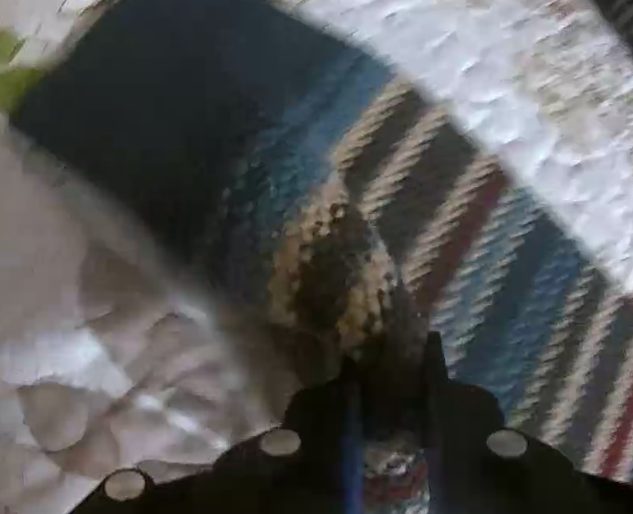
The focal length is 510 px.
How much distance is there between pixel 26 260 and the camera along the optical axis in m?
0.135

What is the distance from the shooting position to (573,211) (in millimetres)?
218

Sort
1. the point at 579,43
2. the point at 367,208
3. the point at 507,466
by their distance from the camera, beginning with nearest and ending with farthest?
the point at 507,466, the point at 367,208, the point at 579,43

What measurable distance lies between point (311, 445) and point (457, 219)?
0.133m

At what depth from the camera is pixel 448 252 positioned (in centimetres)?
18.5

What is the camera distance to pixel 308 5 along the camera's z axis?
0.200 m

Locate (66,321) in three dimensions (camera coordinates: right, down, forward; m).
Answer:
(-0.073, 0.019, 0.134)

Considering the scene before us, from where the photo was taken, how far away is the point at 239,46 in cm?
18.0

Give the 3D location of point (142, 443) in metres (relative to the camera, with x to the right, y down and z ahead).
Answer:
(-0.051, 0.053, 0.131)

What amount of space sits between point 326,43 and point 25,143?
0.124 m

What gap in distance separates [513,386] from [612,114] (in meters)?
0.185

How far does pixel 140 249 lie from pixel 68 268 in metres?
0.024

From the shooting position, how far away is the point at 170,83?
6.50 inches

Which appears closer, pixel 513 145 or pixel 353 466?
pixel 353 466

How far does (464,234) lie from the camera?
19.0 centimetres

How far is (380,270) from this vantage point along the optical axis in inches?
4.84

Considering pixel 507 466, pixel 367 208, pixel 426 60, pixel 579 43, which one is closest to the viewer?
pixel 507 466

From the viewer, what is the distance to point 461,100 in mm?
213

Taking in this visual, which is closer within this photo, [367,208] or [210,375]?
[210,375]

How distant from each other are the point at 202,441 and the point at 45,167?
0.097 metres

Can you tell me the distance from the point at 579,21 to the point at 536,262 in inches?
7.61

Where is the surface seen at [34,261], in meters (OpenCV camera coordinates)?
(-0.086, 0.002, 0.136)

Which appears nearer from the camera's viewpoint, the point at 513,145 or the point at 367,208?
the point at 367,208
